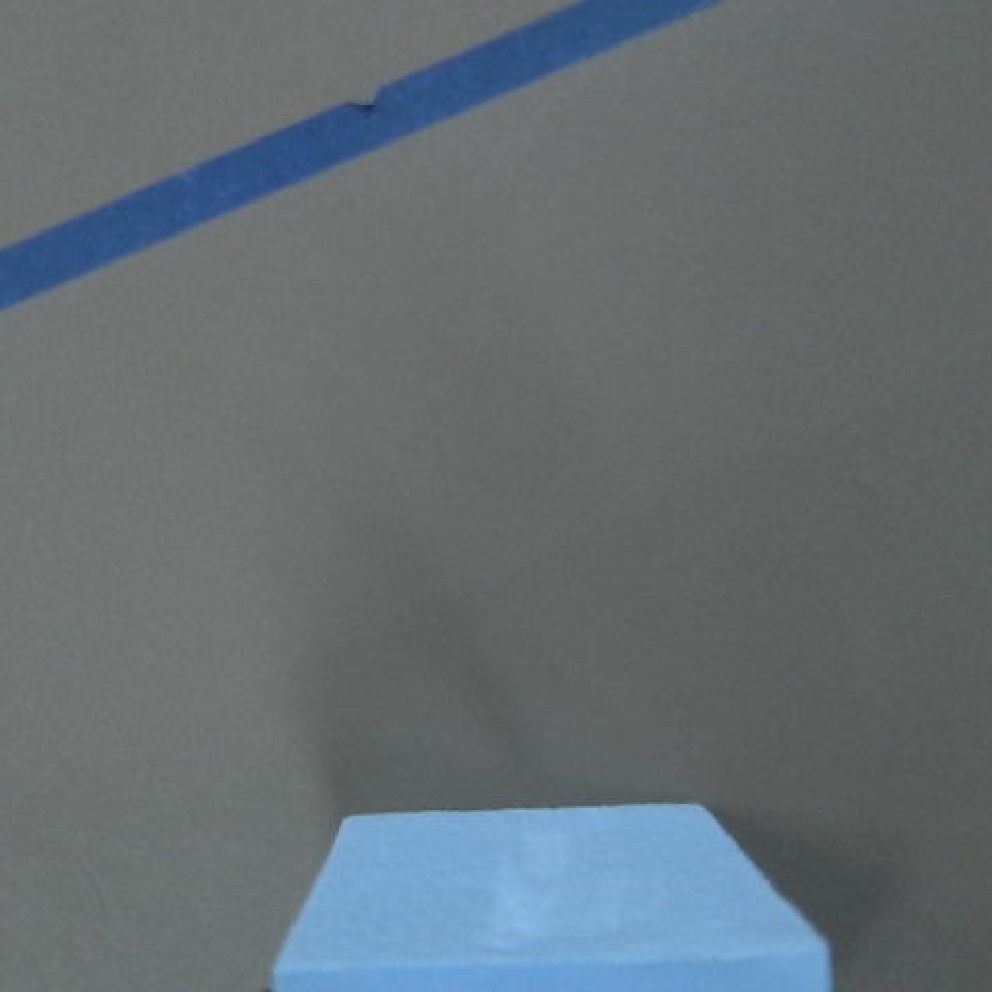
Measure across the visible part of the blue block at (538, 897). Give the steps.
Actual size ≈ 5.9 cm
Opposite edges: (308, 897), (780, 897)
Apparent size = 780 - 308 = 472 px
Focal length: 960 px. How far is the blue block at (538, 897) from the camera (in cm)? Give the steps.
Distance from the camera = focal length × actual size / apparent size = 960 × 5.9 / 472 = 12.0 cm
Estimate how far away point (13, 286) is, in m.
0.171
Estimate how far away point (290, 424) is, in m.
0.171
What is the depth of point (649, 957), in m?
0.102
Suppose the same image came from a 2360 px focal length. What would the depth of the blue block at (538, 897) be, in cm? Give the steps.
Distance from the camera = focal length × actual size / apparent size = 2360 × 5.9 / 472 = 29.5 cm
